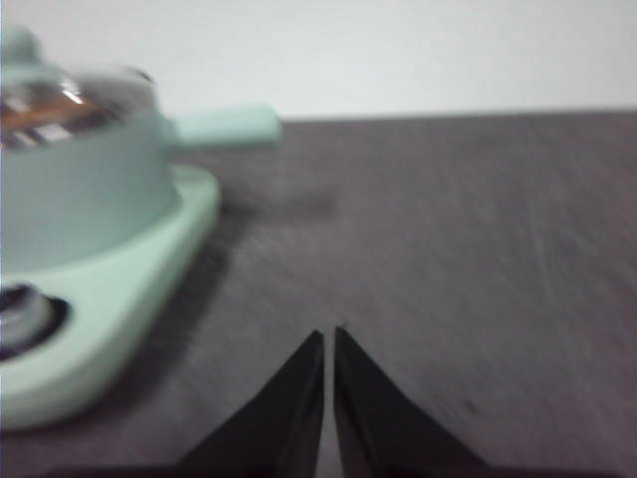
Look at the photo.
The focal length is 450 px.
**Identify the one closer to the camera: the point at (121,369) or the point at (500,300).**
The point at (121,369)

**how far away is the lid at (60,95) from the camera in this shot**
Around 273mm

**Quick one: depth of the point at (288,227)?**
Around 421mm

